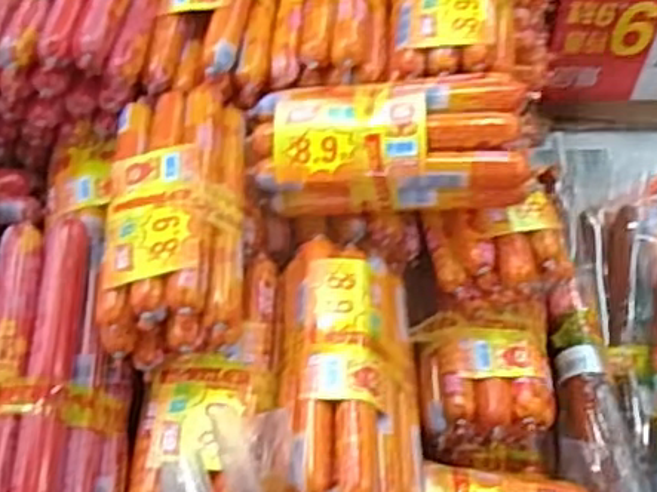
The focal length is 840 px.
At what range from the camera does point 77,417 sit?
421 millimetres

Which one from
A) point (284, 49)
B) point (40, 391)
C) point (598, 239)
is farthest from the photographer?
point (598, 239)

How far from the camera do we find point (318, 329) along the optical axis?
0.443m

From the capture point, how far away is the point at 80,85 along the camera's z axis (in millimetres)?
510

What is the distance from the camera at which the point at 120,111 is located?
51.2cm

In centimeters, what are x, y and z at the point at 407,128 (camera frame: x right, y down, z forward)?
(4.4, -6.6, 47.1)

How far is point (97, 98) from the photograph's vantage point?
520 mm

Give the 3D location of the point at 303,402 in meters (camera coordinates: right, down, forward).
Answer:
(-0.013, 0.078, 0.417)

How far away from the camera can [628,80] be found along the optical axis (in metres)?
0.730

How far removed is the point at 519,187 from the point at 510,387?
0.120 m

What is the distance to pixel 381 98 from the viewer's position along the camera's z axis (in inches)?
18.98

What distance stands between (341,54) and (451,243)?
0.135 metres

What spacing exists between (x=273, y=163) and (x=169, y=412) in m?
0.149

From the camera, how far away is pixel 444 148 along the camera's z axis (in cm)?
46.9

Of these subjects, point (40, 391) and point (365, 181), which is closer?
point (40, 391)

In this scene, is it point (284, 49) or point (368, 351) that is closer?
point (368, 351)

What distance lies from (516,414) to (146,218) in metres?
0.240

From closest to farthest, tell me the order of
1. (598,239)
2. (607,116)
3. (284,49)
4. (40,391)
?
(40,391) < (284,49) < (598,239) < (607,116)

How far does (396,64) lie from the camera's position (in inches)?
20.62

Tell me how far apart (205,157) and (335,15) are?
0.462ft

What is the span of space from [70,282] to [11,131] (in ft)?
0.474

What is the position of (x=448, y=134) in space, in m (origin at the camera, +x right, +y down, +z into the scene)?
(0.067, -0.062, 0.469)
